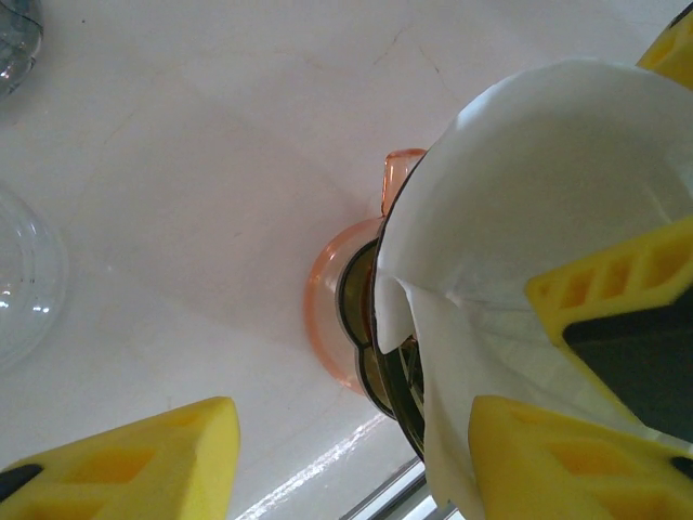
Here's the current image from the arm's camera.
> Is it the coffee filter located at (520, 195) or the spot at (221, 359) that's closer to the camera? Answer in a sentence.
In the depth comparison of the coffee filter located at (520, 195) and the spot at (221, 359), the closer one is the coffee filter located at (520, 195).
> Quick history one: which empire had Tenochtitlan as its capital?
The Aztec Empire
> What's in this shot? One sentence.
Yellow gripper fingers around a white paper filter sitting in a dripper over a pinkish-orange clear vessel, on a pale countertop with clear glassware at the left edge.
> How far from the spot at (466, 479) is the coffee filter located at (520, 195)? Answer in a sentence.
The actual distance between the coffee filter located at (520, 195) and the spot at (466, 479) is close to 3.1 in.
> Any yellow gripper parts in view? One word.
Yes
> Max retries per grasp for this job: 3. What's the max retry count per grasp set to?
3 retries
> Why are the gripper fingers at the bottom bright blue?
They're yellow, not blue.
